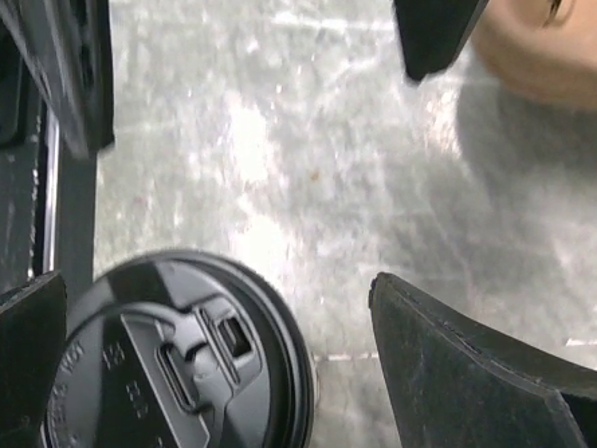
### What left-right shift would put the TCP in line with the round black plastic lid at pixel 181,404? Measure in m.
left: 0.010 metres

